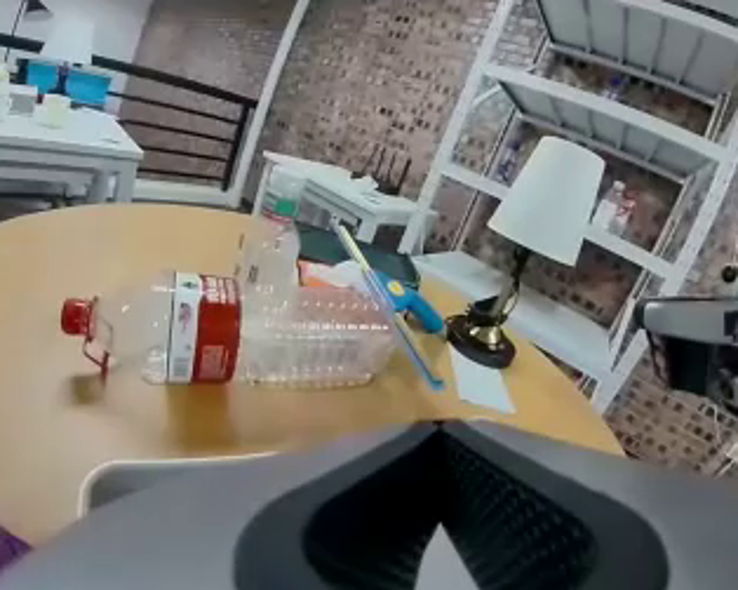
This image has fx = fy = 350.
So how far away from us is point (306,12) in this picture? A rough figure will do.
Approximately 257 cm
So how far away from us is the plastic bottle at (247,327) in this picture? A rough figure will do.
Approximately 34 cm
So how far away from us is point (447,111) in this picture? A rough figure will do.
Approximately 191 cm
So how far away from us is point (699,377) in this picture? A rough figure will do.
Approximately 24 cm
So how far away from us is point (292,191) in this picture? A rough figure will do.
Approximately 40 cm
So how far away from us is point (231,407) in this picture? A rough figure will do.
Approximately 35 cm
